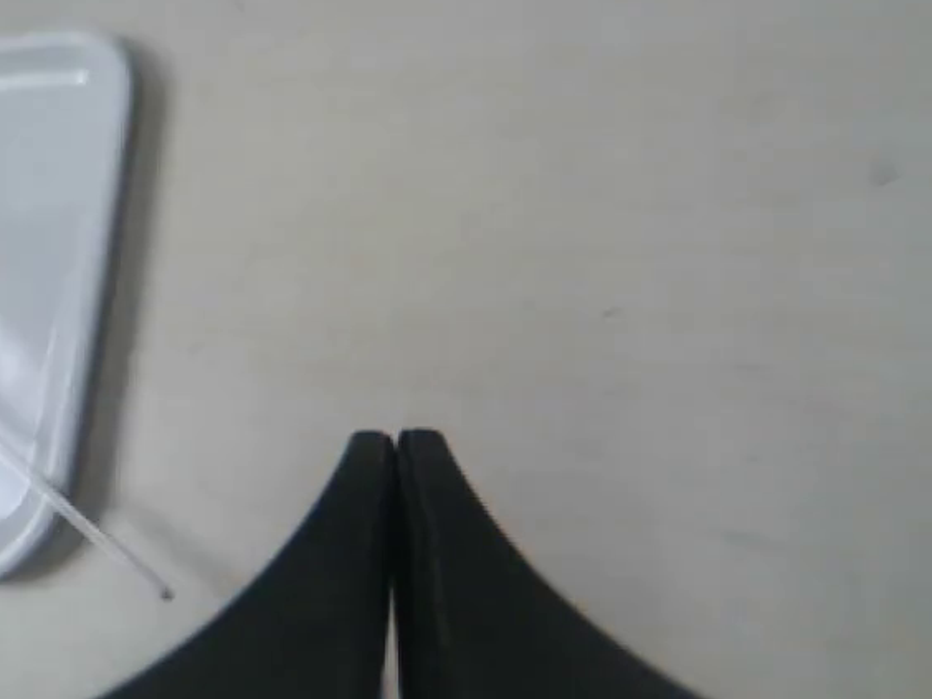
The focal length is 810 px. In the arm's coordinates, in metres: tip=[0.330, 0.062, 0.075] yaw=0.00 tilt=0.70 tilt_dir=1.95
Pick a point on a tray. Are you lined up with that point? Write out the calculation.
Tray: at (0, 134)
Spot straight below the gripper: (500, 500)
Gap right in the picture ≈ -0.177 m
Gap up in the picture ≈ 0.124 m
Picture right, in the arm's axes = (cos(yaw), sin(yaw)) = (cos(0.00), sin(0.00)) = (1.000, 0.000)
Picture up, in the arm's axes = (-sin(yaw), cos(yaw)) = (0.000, 1.000)
Move = gap right × picture right + gap up × picture up = -0.177 × (1.000, 0.000) + 0.124 × (0.000, 1.000) = (-0.177, 0.124) m
Goal = tip + move = (0.330, 0.062) + (-0.177, 0.124) = (0.153, 0.186) m
Length of the move = √((-0.177)² + 0.124²) = 0.216 m
Lined up (within 0.02 m)? 0.216 ≥ 0.02, so no
